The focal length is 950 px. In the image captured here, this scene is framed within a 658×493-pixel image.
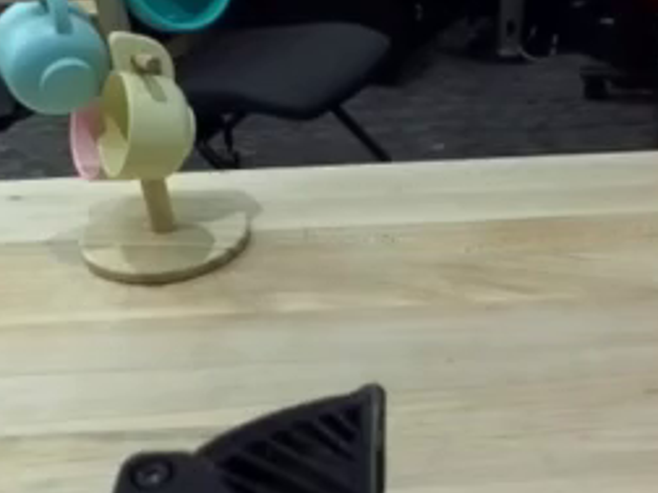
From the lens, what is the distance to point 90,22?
0.47 metres

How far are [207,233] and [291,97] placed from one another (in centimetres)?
114.4

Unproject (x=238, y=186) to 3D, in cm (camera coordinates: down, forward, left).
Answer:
(-4.0, 65.4, 6.0)

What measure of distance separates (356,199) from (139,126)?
7.93 inches

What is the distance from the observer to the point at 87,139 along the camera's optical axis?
50.5cm

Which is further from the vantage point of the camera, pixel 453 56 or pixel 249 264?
pixel 453 56

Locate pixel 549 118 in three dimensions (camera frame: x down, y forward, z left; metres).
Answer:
(-0.341, 2.552, -0.593)

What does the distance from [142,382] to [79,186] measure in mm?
234

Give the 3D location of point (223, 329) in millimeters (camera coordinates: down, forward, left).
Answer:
(45, 511, 56)

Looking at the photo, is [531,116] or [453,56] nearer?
[531,116]

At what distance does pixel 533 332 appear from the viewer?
0.49m

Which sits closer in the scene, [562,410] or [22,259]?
[562,410]

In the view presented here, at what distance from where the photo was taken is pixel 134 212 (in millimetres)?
621

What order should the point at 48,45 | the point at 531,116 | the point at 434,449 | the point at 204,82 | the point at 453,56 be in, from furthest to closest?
1. the point at 453,56
2. the point at 531,116
3. the point at 204,82
4. the point at 48,45
5. the point at 434,449

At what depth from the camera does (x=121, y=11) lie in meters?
0.47

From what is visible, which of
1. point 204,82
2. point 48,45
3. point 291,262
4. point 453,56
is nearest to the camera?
point 48,45

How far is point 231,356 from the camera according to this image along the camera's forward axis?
49.3 centimetres

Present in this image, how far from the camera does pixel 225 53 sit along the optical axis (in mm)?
1928

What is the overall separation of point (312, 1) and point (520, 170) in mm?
2294

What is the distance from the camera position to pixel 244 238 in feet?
1.94

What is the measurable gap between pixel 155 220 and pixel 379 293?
0.16 meters

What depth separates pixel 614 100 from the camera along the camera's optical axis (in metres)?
2.64

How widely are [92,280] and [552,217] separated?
0.922ft
